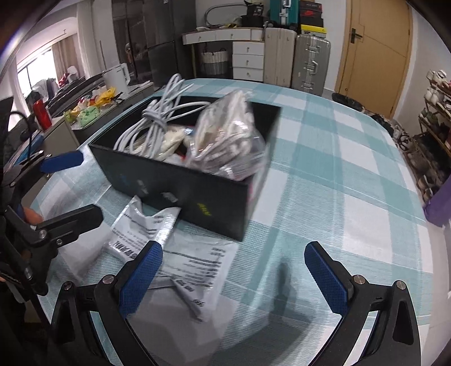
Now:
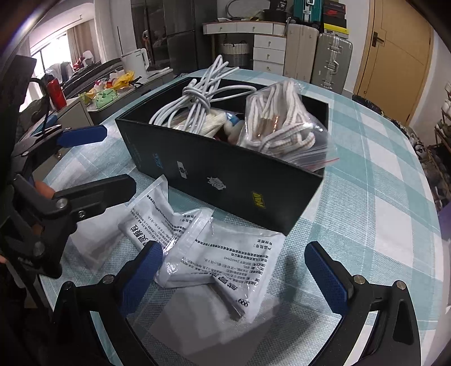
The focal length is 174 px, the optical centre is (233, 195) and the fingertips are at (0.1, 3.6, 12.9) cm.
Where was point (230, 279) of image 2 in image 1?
[188, 283]
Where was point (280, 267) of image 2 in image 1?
[235, 271]
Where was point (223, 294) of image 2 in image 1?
[182, 296]
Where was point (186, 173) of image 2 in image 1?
[146, 189]
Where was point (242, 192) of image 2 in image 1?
[191, 204]
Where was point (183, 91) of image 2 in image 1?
[142, 113]
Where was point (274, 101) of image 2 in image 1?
[219, 114]
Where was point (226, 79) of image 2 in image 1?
[185, 96]
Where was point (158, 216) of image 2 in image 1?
[136, 228]
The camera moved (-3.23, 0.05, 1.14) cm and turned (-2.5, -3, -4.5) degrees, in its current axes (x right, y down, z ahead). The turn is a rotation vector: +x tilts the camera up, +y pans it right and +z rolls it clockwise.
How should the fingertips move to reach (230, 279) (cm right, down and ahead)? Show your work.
Match in image 1: (188, 283)
Lens distortion: too large to triangulate
Depth by eye ~ 11.2 cm
Right of the camera ~ -0.3 cm
Down from the camera ~ 6.0 cm
From the fingertips = (right, down, depth) - fingertips = (-0.3, 6.0, 11.2) - (0.1, 3.6, 12.9) = (-0.4, 2.4, -1.7) cm
Would closing now pinch that exact spot? no
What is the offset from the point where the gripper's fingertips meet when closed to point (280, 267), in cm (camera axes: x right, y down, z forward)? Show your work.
Match in image 1: (235, 271)
Lens distortion: too large to triangulate
Depth by eye ~ 12.3 cm
Right of the camera ~ 3.6 cm
Down from the camera ~ 5.6 cm
From the fingertips = (right, down, depth) - fingertips = (3.6, 5.6, 12.3) - (0.1, 3.6, 12.9) = (3.5, 2.0, -0.6) cm
Would closing now pinch that exact spot? maybe
